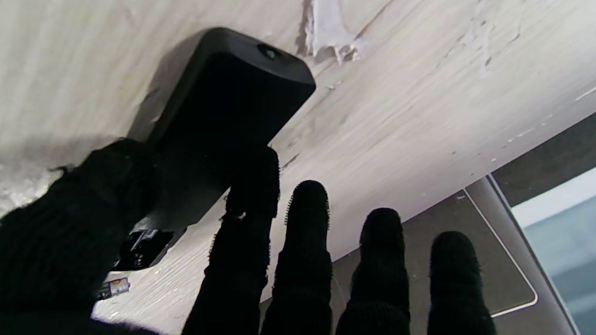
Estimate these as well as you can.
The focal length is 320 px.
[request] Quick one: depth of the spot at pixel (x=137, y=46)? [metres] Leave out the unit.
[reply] 0.078
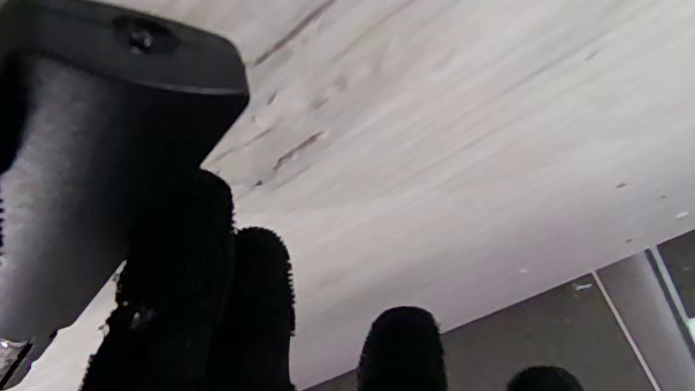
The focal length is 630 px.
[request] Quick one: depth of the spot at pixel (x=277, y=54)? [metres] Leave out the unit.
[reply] 0.108
